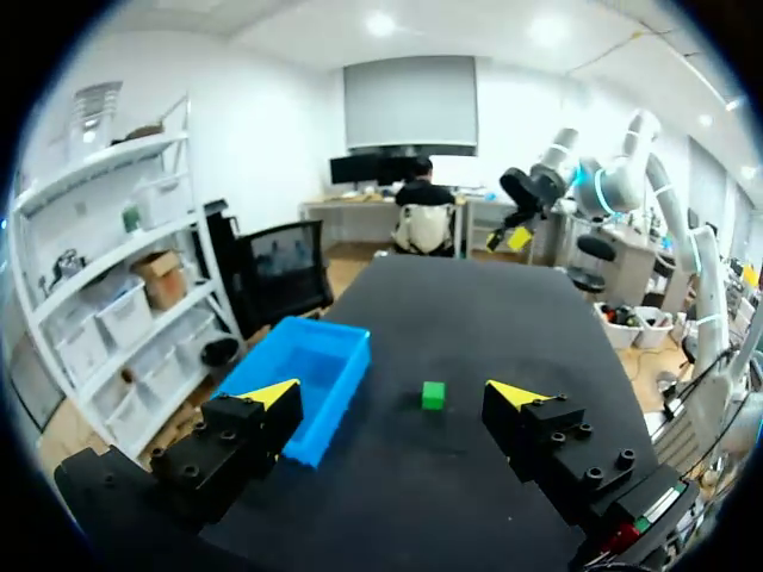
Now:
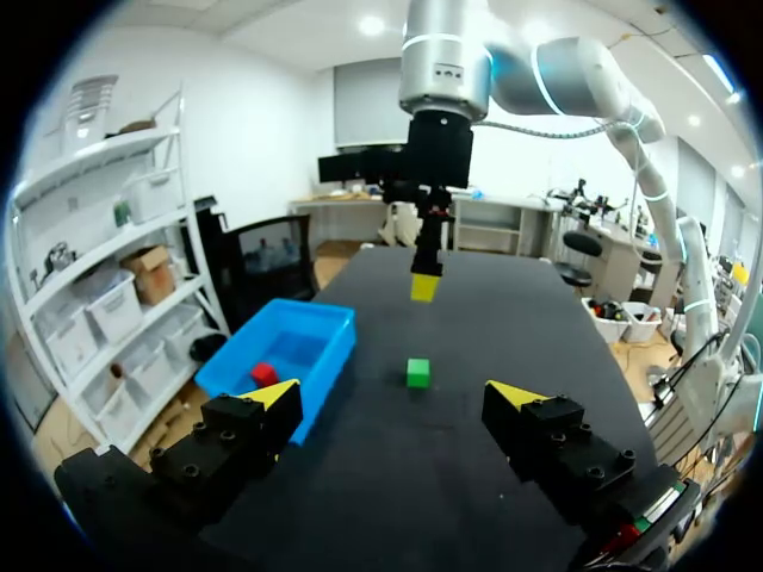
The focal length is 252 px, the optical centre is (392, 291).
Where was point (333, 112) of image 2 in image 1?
[344, 113]
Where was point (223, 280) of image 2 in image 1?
[235, 285]
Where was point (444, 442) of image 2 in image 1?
[457, 466]
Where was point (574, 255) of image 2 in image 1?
[587, 259]
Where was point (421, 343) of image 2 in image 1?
[435, 358]
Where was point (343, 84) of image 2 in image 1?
[354, 84]
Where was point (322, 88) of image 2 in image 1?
[333, 89]
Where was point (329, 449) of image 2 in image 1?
[344, 473]
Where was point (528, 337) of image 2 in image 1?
[543, 355]
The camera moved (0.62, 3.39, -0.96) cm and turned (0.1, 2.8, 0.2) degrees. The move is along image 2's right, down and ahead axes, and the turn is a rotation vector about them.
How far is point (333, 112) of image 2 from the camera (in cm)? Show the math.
Same point in image 1: (344, 113)
Lens distortion: too large to triangulate
Depth: about 283.1 cm
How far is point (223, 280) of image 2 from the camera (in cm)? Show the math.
Same point in image 1: (235, 285)
Lens distortion: too large to triangulate
Depth: about 108.1 cm
